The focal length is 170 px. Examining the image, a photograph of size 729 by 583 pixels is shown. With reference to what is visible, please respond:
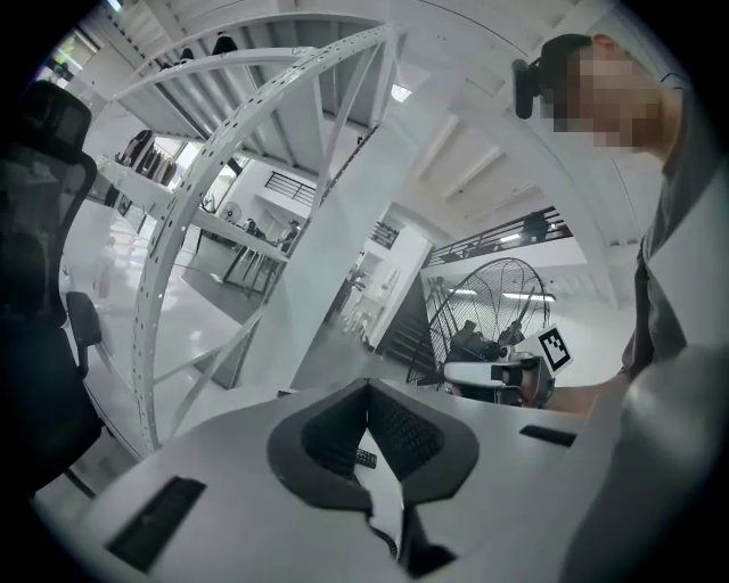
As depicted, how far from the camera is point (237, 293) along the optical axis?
1998mm

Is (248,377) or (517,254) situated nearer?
(248,377)

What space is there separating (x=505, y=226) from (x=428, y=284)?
247.9cm

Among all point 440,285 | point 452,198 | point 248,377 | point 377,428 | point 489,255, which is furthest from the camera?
point 452,198

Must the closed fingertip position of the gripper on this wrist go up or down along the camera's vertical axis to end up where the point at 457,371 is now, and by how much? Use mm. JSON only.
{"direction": "down", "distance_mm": 49}

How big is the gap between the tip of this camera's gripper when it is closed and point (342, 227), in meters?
0.61

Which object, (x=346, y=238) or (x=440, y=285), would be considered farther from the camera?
(x=440, y=285)

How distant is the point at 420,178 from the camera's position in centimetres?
518.0

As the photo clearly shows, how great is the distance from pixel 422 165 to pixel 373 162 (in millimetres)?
5731

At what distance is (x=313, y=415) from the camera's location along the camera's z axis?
6.4cm

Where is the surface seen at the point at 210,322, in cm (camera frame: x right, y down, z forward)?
(-66.6, 13.3, 59.4)

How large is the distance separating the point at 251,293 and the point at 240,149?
193.9 centimetres

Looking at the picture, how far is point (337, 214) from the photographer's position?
0.63 m

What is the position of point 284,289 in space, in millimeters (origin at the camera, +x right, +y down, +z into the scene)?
(-303, -9, 619)

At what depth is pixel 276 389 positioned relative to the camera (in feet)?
1.41

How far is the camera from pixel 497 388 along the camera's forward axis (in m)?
0.18

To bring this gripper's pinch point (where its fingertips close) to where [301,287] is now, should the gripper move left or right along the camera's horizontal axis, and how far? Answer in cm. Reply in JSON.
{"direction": "left", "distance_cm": 24.4}

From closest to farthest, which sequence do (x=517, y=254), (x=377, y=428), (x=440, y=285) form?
(x=377, y=428), (x=517, y=254), (x=440, y=285)

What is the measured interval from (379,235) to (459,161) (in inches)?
133.52

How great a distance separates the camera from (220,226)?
0.31 meters

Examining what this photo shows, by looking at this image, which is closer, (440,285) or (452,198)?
(440,285)

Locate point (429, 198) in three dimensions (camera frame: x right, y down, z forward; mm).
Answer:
(2253, -3198, 5244)

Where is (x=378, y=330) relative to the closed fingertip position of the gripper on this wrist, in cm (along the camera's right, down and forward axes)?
(22.9, 56.8, 259.6)

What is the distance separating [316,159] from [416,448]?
86.9 cm

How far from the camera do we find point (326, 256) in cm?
63.3

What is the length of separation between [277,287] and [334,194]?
42.6 cm

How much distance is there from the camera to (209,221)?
264 millimetres
